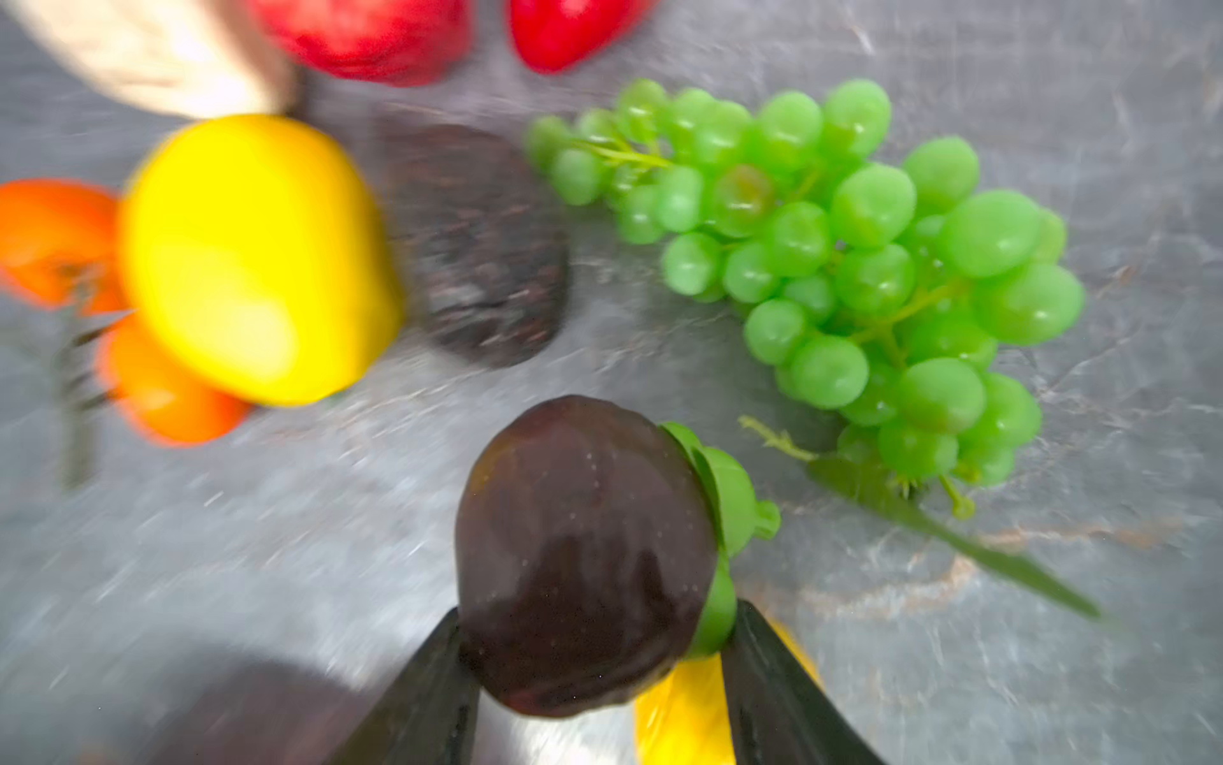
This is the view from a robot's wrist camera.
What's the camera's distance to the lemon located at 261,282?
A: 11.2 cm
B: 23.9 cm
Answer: A
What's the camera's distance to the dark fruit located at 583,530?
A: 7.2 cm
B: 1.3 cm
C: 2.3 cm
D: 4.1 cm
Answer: A
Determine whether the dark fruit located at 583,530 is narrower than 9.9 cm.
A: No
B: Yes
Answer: B
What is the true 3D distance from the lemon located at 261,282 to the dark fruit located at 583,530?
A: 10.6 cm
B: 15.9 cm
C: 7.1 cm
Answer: A
